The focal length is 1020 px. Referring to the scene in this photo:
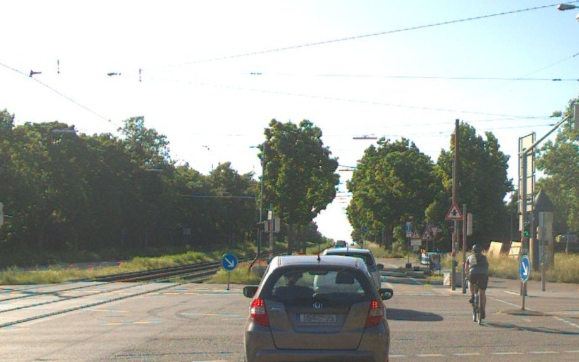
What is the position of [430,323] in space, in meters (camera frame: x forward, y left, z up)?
(22.59, -3.14, -3.04)

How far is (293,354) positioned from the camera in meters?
10.9

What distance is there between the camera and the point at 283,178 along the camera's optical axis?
62.8m

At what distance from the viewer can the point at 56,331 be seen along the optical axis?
2054 centimetres

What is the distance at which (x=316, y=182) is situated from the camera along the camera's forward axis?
218ft

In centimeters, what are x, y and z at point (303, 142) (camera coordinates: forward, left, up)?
(6496, -90, 230)

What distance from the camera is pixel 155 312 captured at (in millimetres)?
26432

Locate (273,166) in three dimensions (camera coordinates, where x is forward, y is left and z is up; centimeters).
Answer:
(6504, 98, 84)

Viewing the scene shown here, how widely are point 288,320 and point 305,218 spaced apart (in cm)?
6450

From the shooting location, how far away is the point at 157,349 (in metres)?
17.1

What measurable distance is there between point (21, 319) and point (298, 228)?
52.9 m

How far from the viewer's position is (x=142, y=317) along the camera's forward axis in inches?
986

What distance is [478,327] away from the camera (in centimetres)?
2176

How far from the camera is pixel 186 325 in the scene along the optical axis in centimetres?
2195
